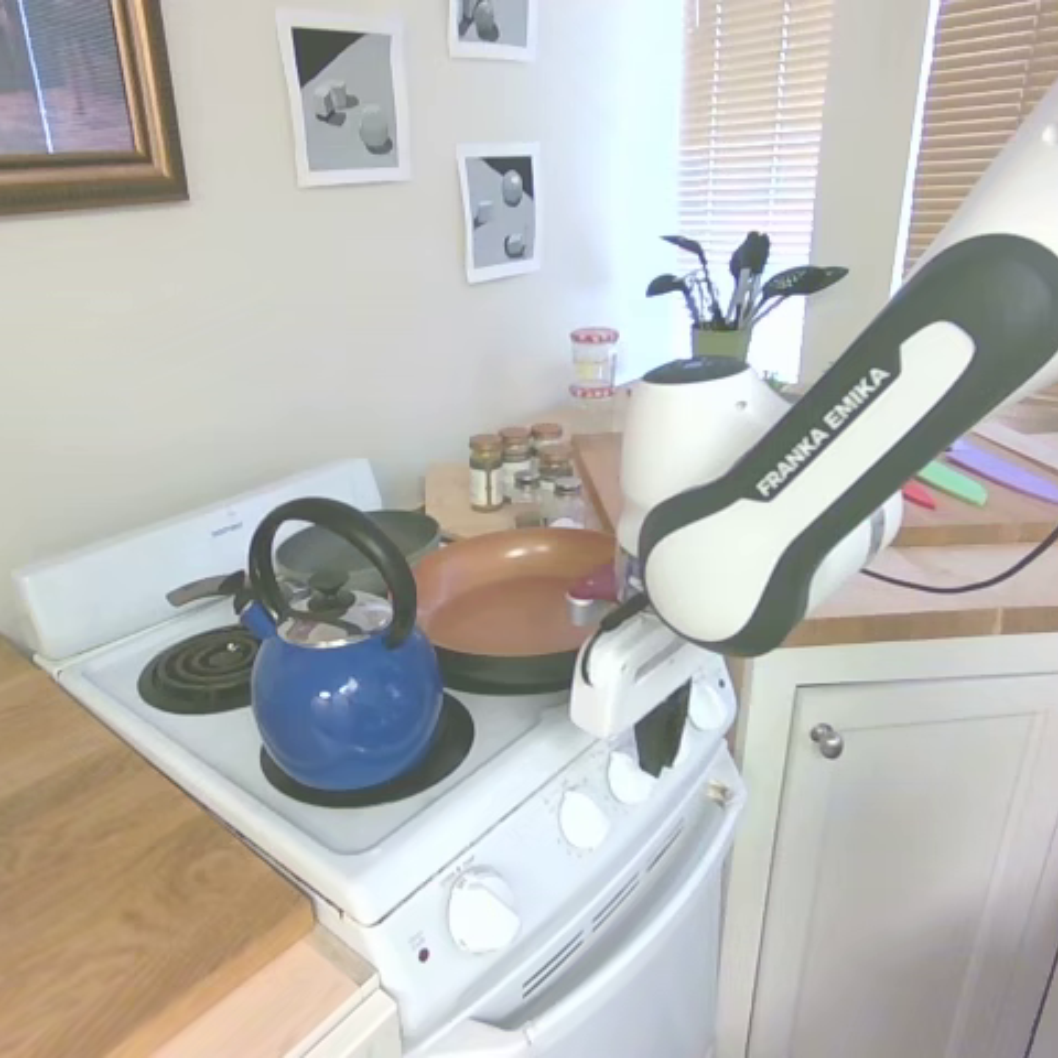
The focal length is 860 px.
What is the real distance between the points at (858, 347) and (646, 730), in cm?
39.5
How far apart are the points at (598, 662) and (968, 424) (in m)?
0.28
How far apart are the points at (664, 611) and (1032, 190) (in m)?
0.25
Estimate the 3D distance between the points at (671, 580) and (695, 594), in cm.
1.5
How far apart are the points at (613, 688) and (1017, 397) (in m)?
0.30
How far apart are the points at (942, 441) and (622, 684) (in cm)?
28.1
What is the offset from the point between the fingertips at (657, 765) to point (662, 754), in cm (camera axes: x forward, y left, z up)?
-2.7, 0.4, 1.6
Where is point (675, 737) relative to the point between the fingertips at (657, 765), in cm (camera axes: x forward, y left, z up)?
-2.0, -0.9, 2.9
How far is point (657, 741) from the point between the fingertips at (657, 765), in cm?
4.5
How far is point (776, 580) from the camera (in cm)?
43.6
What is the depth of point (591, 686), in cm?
60.3
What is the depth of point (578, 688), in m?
0.61
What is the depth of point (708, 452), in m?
0.55
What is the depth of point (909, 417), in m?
0.38
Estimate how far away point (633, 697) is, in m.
0.62
